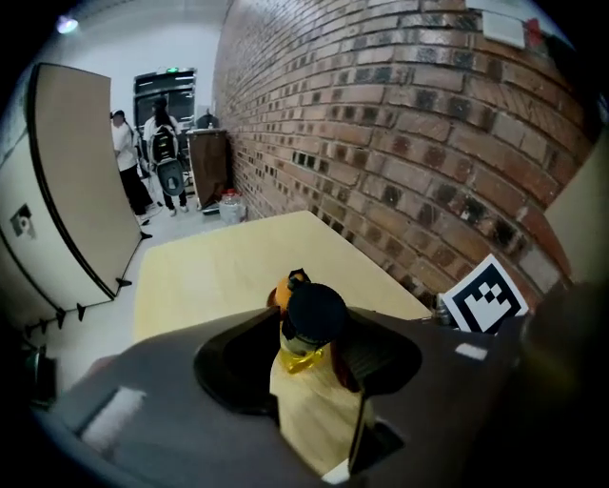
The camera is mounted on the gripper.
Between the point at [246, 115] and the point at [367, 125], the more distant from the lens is the point at [246, 115].
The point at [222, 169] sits 1.467 m from the camera.
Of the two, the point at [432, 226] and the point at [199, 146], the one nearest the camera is the point at [432, 226].
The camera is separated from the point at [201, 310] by 0.226 m.
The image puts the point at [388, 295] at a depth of 0.321 m.
